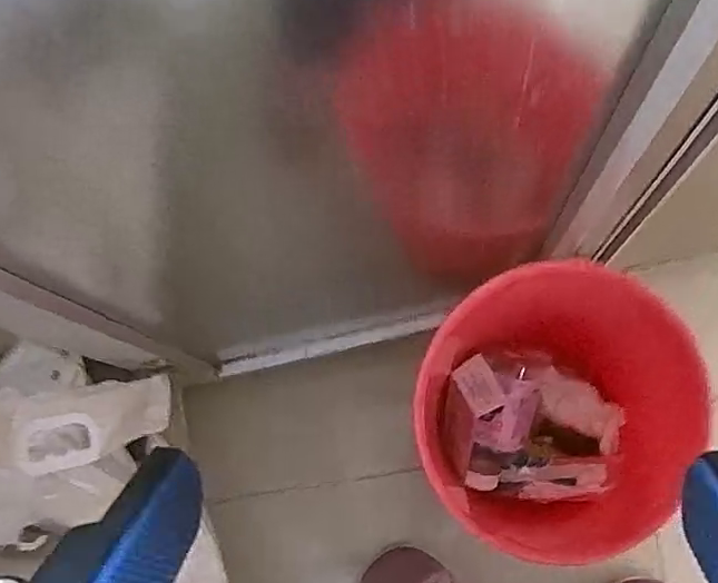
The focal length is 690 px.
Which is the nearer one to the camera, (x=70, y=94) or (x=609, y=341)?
(x=70, y=94)

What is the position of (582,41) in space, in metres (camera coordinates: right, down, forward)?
(0.074, -0.084, 0.209)

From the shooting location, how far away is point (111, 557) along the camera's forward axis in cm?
7.8

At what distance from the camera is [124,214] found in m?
0.285

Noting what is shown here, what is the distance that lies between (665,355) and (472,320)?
14.2 centimetres

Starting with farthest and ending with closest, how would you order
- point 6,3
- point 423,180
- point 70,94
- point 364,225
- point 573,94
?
point 364,225
point 423,180
point 573,94
point 70,94
point 6,3

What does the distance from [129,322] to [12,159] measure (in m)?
0.264

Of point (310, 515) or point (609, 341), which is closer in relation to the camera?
point (609, 341)

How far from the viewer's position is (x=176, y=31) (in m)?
0.169

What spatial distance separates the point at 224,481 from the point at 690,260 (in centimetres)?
52.1

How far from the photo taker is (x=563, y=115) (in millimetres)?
268

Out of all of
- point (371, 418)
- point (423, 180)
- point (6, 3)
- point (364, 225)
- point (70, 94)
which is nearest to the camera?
point (6, 3)

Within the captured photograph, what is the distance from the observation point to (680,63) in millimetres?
225

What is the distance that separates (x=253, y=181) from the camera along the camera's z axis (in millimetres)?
282

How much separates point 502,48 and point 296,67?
0.067 metres

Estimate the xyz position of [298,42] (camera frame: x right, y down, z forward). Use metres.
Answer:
(-0.018, -0.071, 0.187)

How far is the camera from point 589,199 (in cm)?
36.0

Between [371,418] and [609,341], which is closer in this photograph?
[609,341]

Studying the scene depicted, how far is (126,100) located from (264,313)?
13.01 inches

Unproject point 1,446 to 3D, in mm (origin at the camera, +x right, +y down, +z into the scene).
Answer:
(-245, 106, 410)

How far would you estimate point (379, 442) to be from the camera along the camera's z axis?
2.104 ft

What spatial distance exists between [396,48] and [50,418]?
380 mm

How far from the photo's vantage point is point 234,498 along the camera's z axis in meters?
0.642
